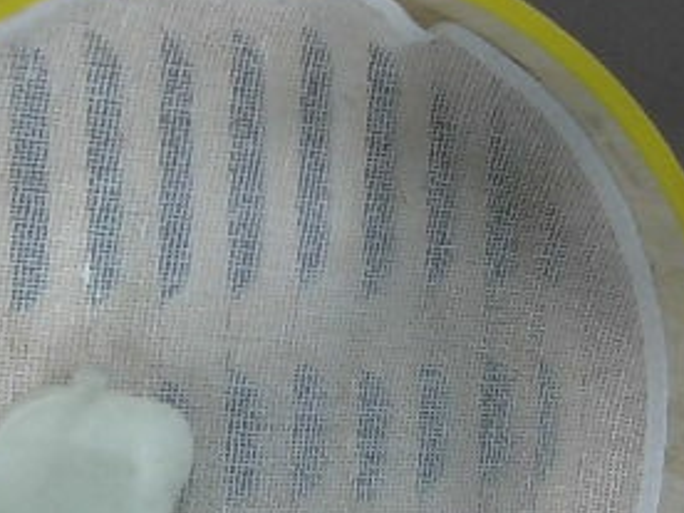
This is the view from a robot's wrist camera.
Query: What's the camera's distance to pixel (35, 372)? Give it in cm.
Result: 23.5 cm
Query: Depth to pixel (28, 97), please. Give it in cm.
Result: 22.3 cm
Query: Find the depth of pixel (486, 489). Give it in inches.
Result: 10.4 in
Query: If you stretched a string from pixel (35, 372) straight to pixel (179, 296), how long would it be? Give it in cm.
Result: 3.4 cm
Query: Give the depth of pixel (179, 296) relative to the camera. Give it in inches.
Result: 9.7 in
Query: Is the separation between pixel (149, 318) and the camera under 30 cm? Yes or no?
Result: yes
